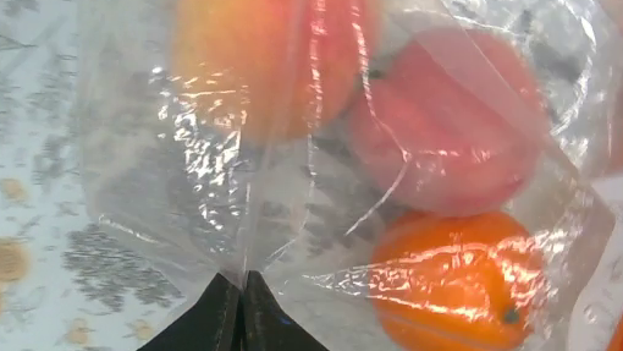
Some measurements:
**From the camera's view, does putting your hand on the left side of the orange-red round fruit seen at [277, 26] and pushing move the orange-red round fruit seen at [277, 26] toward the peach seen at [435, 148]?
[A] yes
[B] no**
A

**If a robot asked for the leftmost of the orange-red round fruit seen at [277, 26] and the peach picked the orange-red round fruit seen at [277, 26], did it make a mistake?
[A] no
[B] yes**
A

